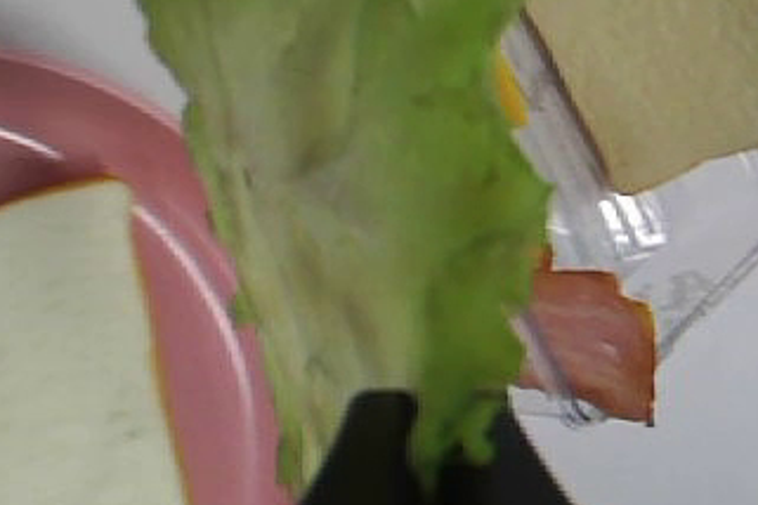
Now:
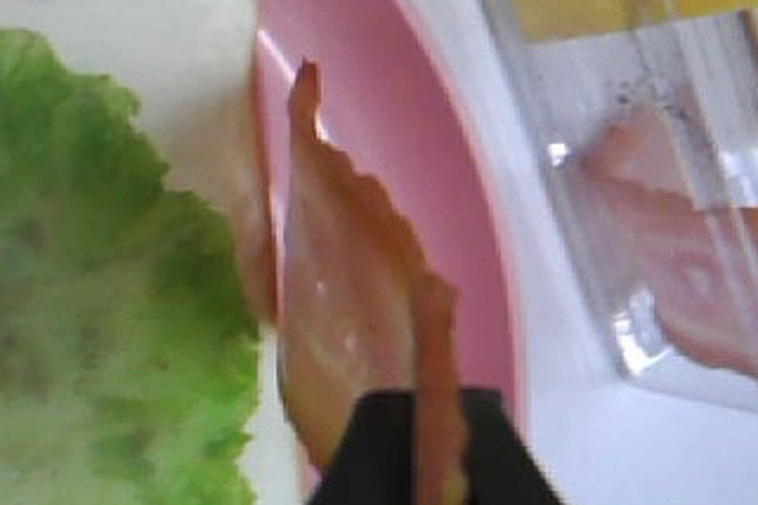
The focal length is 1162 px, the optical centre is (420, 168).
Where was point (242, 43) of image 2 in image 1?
[121, 220]
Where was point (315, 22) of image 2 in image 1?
[173, 193]
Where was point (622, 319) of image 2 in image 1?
hidden
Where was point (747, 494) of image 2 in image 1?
[618, 478]
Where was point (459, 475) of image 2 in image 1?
on the gripper
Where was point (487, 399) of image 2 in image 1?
on the gripper
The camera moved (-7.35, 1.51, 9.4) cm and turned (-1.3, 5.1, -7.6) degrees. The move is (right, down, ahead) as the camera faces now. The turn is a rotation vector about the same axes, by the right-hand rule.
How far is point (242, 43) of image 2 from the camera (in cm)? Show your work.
In image 1: (121, 220)
Lens distortion: small
Without the rotation = (121, 220) rotated by (1.3, -5.1, 7.6) degrees = (6, 147)
Shift in x = 6 - 242 = -236 px
Pixels from centre = 6 - 420 = -414 px
Depth = (focal length * move right - pixels from centre * move ahead) / shift = (1162 * (-7.35) - (-414) * 9.4) / (-236) = (-8540.7 - (-3891.6)) / (-236) = -4649.1 / (-236) = 19.7 cm
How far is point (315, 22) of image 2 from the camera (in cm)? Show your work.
In image 1: (173, 193)
Lens distortion: small
Without the rotation = (173, 193) rotated by (1.3, -5.1, 7.6) degrees = (63, 126)
Shift in x = 63 - 315 = -252 px
Pixels from centre = 63 - 420 = -357 px
Depth = (focal length * move right - pixels from centre * move ahead) / shift = (1162 * (-7.35) - (-357) * 9.4) / (-252) = (-8540.7 - (-3355.8)) / (-252) = -5184.9 / (-252) = 20.6 cm
